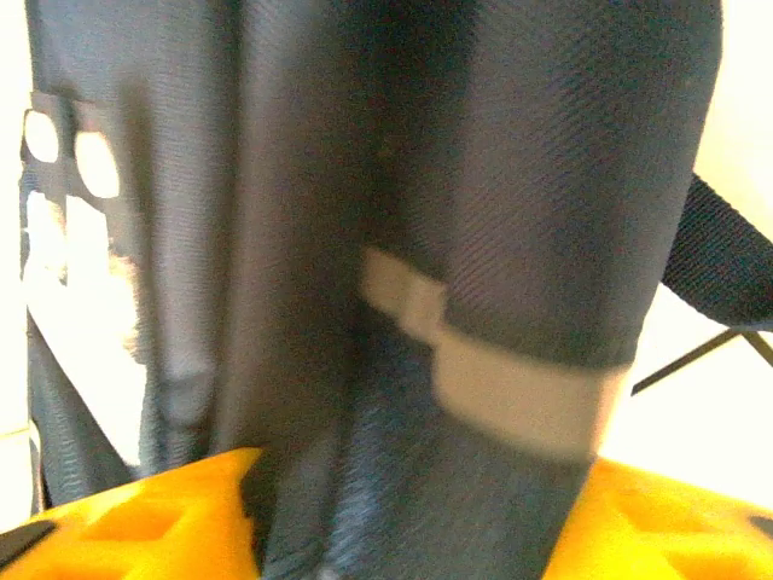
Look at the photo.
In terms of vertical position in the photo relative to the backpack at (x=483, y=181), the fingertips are further down.
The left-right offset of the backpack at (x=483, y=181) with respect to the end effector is 1.2 cm to the right.
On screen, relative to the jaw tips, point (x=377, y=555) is lower.
